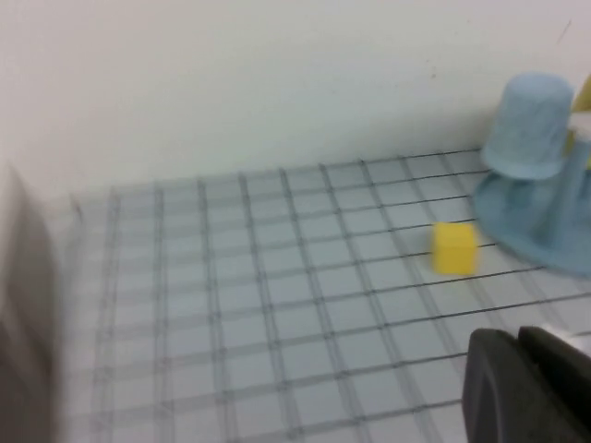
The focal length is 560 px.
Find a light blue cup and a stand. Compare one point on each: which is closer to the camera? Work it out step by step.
Light blue cup: pixel (531, 127), depth ≈ 55.8 cm
Stand: pixel (545, 232), depth ≈ 61.6 cm
Compare the depths: 55.8 < 61.6
Answer: light blue cup
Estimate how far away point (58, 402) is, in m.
0.494
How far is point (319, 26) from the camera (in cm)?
62.6
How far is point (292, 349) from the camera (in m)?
0.526
